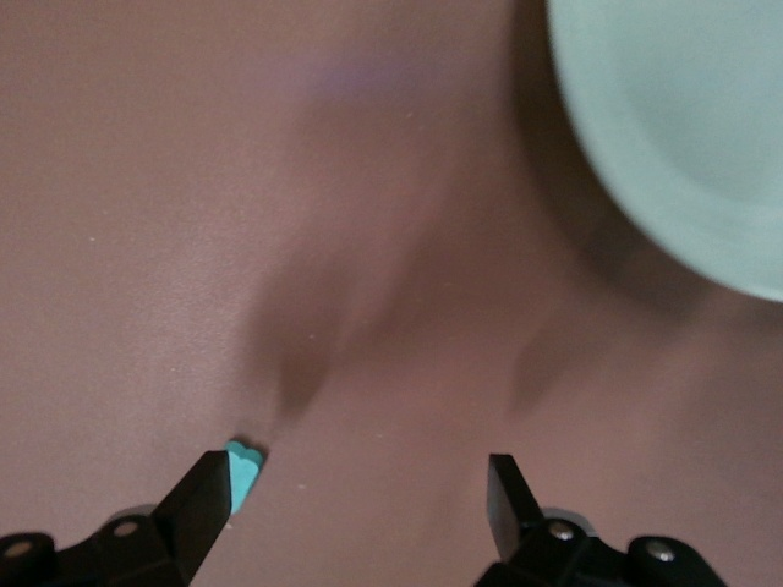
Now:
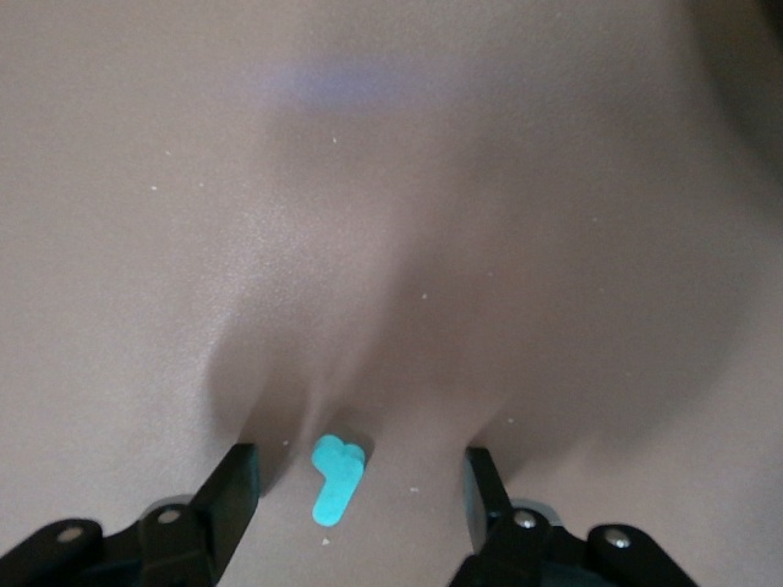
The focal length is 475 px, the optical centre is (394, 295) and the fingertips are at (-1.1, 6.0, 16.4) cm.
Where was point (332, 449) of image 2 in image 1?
[233, 454]
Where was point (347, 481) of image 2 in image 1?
[245, 479]
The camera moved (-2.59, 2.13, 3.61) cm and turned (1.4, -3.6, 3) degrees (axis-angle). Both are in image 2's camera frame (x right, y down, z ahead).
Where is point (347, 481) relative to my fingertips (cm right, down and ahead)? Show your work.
Same point in image 1: (245, 479)
Lens distortion: small
With the camera's turn undone = (245, 479) rotated by (-1.4, 3.6, -3) degrees = (286, 496)
Disparity in x = 286 - 347 = -61 px
Pixels from centre = 286 - 394 = -108 px
Depth = (focal length × move right - pixels from centre × move ahead) / disparity = (475 × (-2.59) - (-108) × 3.61) / (-61) = (-1230.25 - (-389.88)) / (-61) = -840.37 / (-61) = 13.8 cm
Right of the camera = (x - centre x) × depth / focal length = (347 - 394) × 13.8 / 475 = -1.4 cm
Down from the camera = (y - centre y) × depth / focal length = (481 - 295) × 13.8 / 475 = 5.4 cm
Offset = (right, down, depth) - fingertips = (-1.4, 5.4, 13.8) - (-1.1, 6.0, 16.4) = (-0.3, -0.6, -2.6) cm
If I closed now, would that point be between the fingertips? yes
